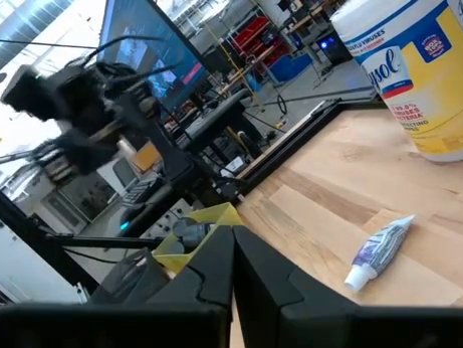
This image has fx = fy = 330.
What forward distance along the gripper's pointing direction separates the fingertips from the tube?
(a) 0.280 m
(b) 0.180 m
b
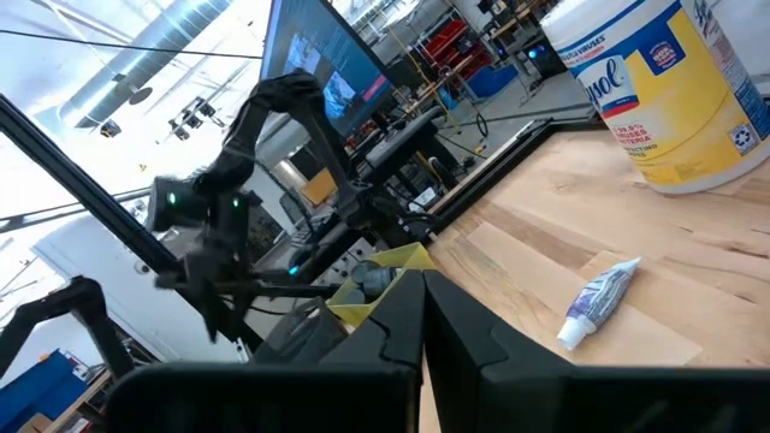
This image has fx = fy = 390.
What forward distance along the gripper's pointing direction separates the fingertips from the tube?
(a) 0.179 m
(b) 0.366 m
a
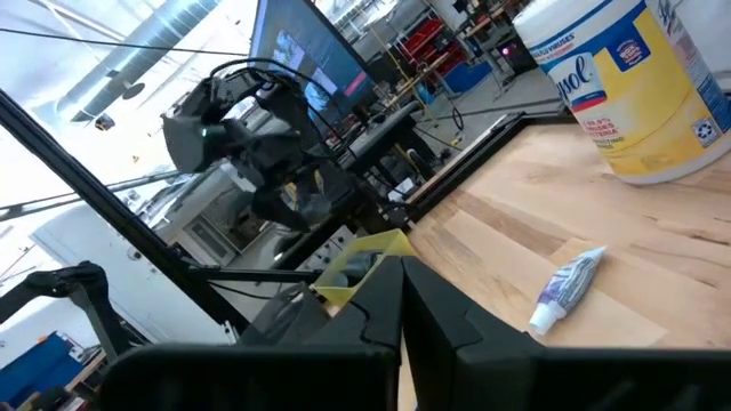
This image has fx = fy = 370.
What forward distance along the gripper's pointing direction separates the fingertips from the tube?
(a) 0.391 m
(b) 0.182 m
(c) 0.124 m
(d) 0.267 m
b
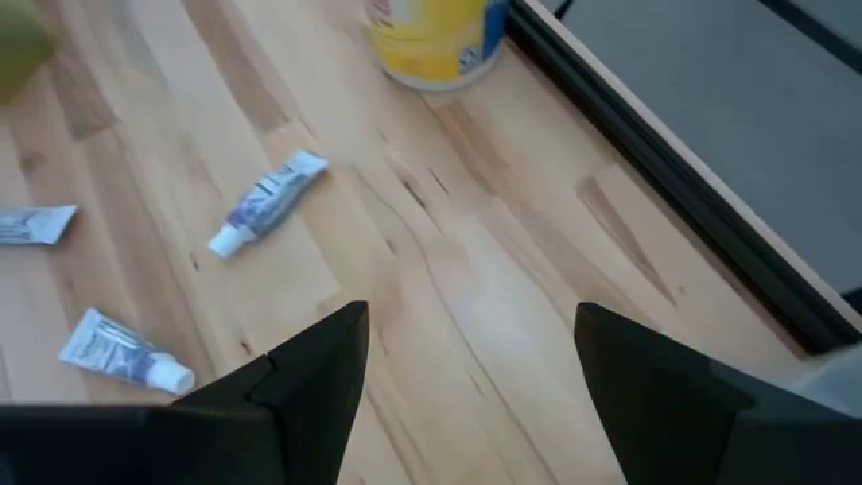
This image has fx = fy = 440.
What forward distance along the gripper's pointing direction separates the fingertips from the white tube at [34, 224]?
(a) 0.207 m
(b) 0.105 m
a
